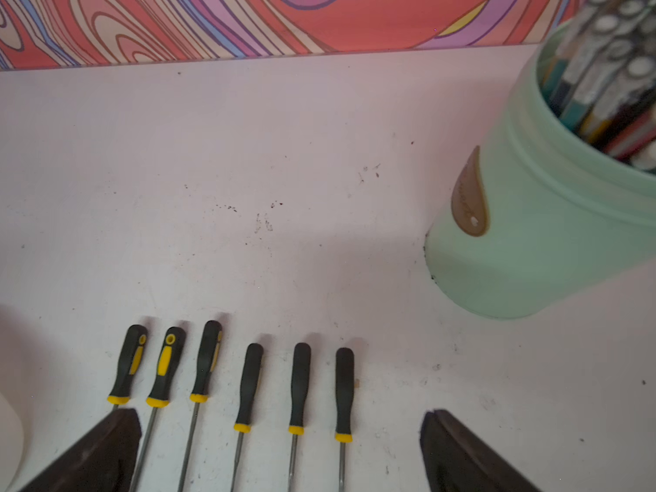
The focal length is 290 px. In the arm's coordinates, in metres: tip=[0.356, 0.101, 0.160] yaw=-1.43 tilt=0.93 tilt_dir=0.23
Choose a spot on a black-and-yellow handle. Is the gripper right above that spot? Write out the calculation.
Black-and-yellow handle: at (176, 334)
Where the gripper would land: (308, 420)
Gap right in the picture ≈ -0.115 m
Gap up in the picture ≈ 0.063 m
Picture right, in the arm's axes = (cos(yaw), sin(yaw)) = (cos(-1.43), sin(-1.43)) = (0.140, -0.990)
Picture up, in the arm's axes = (-sin(yaw), cos(yaw)) = (0.990, 0.140)
Move = gap right · picture right + gap up · picture up = -0.115 · (0.140, -0.990) + 0.063 · (0.990, 0.140) = (0.046, 0.123) m
Goal = tip + move = (0.356, 0.101) + (0.046, 0.123) = (0.402, 0.224) m
Length of the move = √(0.046² + 0.123²) = 0.131 m
Lined up (within 0.02 m)? 0.131 ≥ 0.02, so no
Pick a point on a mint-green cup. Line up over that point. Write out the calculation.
Mint-green cup: at (565, 216)
Where the gripper would land: (308, 420)
Gap right in the picture ≈ 0.123 m
Gap up in the picture ≈ 0.078 m
Picture right, in the arm's axes = (cos(yaw), sin(yaw)) = (cos(-1.43), sin(-1.43)) = (0.140, -0.990)
Picture up, in the arm's axes = (-sin(yaw), cos(yaw)) = (0.990, 0.140)
Move = gap right · picture right + gap up · picture up = 0.123 · (0.140, -0.990) + 0.078 · (0.990, 0.140) = (0.094, -0.111) m
Goal = tip + move = (0.356, 0.101) + (0.094, -0.111) = (0.450, -0.010) m
Length of the move = √(0.094² + (-0.111)²) = 0.145 m
Lined up before the move (within 0.02 m)? 0.145 ≥ 0.02, so no
